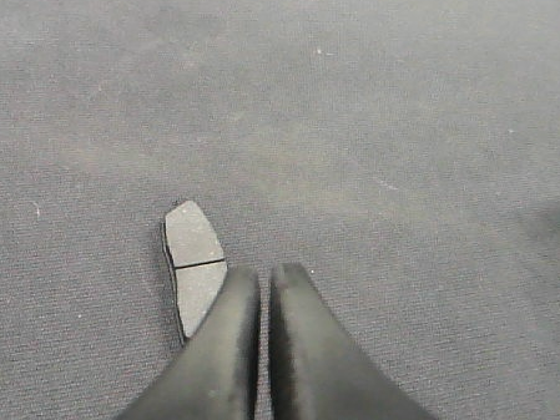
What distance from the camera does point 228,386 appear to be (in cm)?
7.8

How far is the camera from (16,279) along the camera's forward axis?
1.221 ft

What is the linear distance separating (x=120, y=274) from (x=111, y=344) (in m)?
0.04

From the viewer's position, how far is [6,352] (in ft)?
1.14

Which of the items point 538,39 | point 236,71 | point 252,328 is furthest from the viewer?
point 538,39

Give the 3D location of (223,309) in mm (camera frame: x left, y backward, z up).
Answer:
(9, -100, -16)

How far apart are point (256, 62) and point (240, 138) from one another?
3.59 inches

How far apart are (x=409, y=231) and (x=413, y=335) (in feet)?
0.26

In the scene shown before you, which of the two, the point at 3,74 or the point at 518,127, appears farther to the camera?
the point at 518,127

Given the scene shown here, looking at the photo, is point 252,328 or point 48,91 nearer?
point 252,328

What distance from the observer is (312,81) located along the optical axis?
0.53m

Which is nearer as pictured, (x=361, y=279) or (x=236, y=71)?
(x=361, y=279)

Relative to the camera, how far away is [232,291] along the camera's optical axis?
10.8cm

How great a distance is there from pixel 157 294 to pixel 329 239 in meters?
0.12

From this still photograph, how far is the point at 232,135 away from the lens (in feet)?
1.55

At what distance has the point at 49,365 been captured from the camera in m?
0.35

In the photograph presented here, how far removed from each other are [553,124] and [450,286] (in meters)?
0.22

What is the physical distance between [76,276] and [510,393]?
0.911ft

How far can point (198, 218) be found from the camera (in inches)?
16.01

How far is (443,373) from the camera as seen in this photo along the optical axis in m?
0.40

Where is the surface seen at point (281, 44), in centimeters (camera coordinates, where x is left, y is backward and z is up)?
(-0.1, -54.4, 14.9)

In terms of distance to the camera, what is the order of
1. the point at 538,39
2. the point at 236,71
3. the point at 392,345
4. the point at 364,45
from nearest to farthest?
the point at 392,345, the point at 236,71, the point at 364,45, the point at 538,39

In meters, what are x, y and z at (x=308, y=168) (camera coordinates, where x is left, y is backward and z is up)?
(-0.022, -0.468, 0.031)
